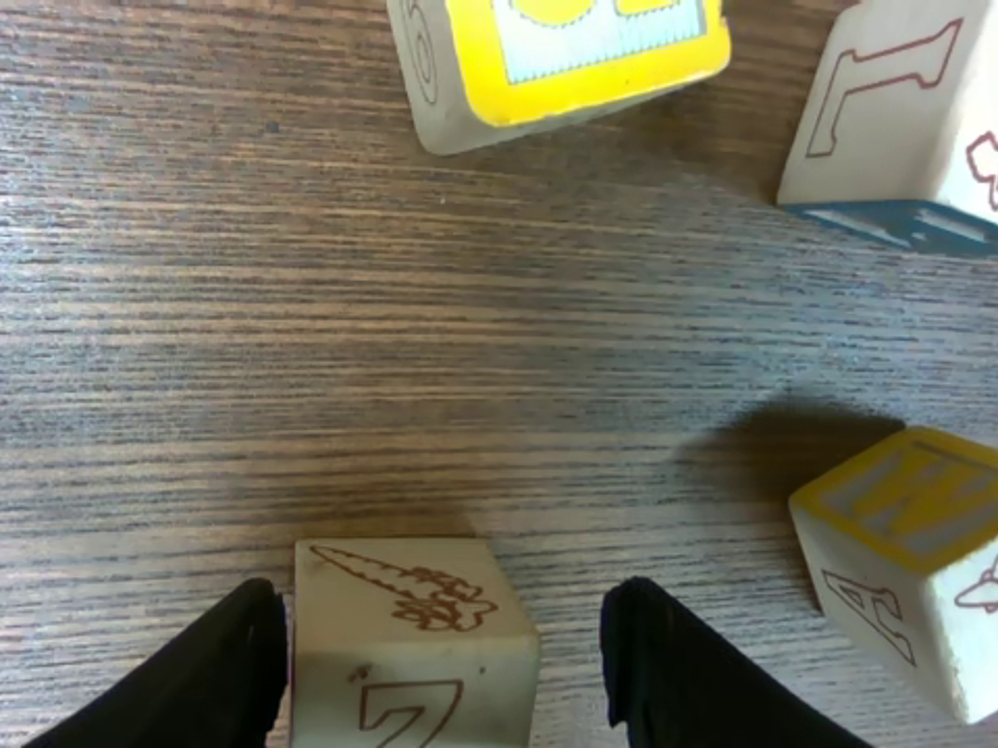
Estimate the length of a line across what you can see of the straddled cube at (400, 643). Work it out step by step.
True size ≈ 2.9 cm
Endpoints: (292, 643), (537, 643)
Size in the image = 537 - 292 = 245 px
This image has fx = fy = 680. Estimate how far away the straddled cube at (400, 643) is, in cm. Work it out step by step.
Depth = focal length * true size / size in the image = 680 * 2.9 / 245 = 8.0 cm
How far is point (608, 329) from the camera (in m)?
0.11
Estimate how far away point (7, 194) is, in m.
0.09
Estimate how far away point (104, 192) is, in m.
0.09
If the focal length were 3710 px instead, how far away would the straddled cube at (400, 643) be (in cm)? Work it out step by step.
Depth = focal length * true size / size in the image = 3710 * 2.9 / 245 = 43.9 cm
